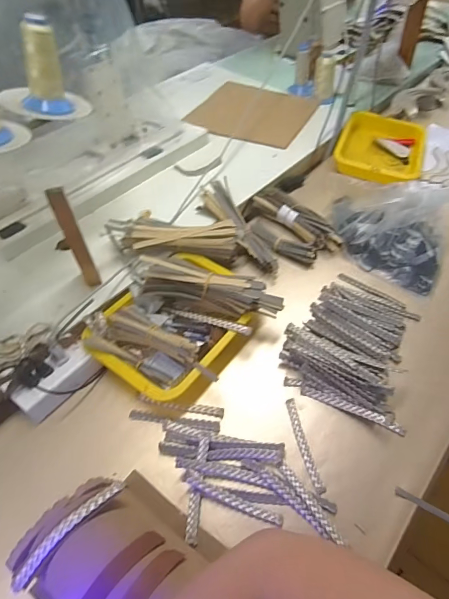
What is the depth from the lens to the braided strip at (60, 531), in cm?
38.5
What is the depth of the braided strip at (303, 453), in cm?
54.4
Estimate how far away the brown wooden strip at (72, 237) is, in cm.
58.5
